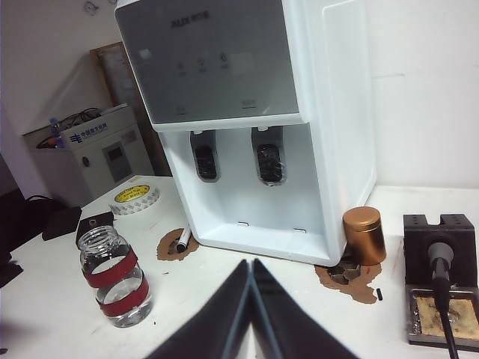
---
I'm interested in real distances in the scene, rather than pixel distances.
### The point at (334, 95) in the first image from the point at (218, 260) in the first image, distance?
30.5 cm.

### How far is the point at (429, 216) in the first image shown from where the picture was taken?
51.9 cm.

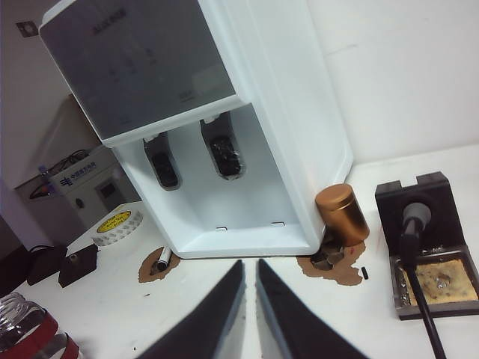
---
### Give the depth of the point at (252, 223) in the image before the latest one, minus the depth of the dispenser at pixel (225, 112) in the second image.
17.5 cm.

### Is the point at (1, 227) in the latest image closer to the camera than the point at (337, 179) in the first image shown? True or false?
False.

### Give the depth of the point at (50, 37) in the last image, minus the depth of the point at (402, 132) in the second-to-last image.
-16.7 cm.

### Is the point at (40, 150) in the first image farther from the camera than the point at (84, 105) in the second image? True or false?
True.

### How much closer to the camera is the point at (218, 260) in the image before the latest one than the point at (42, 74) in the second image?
126.1 cm.

